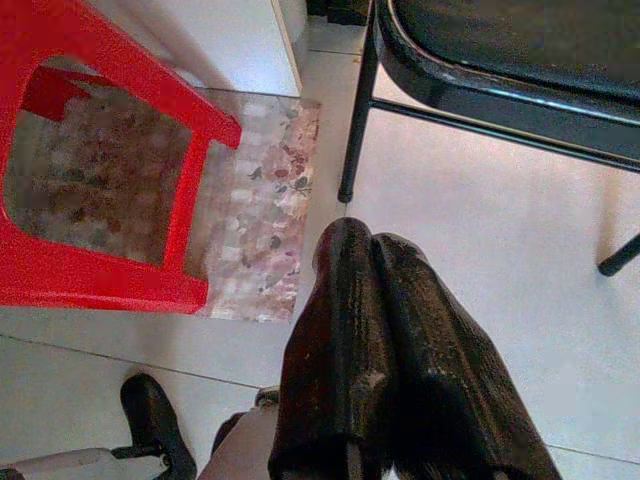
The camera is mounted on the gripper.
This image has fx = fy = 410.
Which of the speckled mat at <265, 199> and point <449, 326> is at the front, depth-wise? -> point <449, 326>
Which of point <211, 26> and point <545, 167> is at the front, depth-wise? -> point <211, 26>
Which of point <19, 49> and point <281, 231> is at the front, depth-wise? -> point <19, 49>
